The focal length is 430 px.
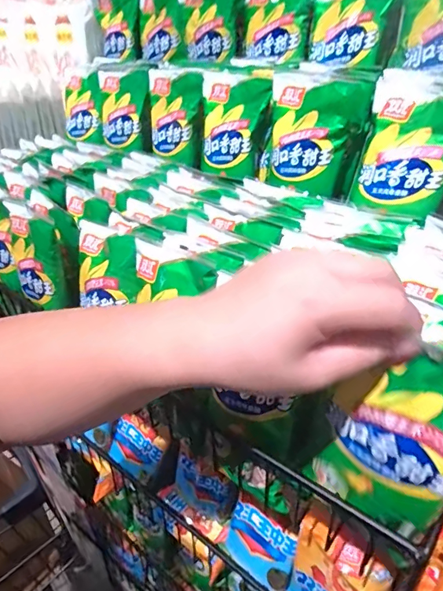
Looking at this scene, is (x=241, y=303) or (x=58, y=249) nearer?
(x=241, y=303)

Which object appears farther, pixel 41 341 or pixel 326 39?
pixel 326 39

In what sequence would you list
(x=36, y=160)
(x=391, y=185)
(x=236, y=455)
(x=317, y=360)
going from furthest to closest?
(x=36, y=160), (x=391, y=185), (x=236, y=455), (x=317, y=360)

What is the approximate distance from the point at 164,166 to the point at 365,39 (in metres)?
0.293

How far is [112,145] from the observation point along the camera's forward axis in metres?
0.720

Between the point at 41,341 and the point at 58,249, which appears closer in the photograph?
the point at 41,341

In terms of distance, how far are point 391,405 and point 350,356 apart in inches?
2.11

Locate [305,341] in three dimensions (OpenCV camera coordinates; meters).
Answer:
(0.042, 0.023, 0.217)

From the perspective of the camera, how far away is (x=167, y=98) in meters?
0.625

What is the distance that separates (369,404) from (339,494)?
0.311 feet

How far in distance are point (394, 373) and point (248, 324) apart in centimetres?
9.7

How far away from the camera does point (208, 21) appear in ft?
2.048

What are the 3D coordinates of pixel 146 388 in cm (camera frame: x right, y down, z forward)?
(-4.6, 5.7, 26.1)

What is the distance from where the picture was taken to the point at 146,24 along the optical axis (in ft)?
2.333

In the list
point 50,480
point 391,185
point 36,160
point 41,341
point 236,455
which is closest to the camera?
point 41,341

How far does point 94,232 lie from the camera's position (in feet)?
1.627

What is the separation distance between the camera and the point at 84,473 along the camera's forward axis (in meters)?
1.107

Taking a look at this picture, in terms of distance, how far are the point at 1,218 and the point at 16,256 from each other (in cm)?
6.9

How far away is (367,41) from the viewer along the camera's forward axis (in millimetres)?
523

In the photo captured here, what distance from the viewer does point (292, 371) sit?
0.225 metres

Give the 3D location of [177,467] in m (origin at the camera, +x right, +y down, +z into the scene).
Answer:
(-0.066, 0.256, 0.638)

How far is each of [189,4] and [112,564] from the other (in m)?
1.300

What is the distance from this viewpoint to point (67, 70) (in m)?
0.846
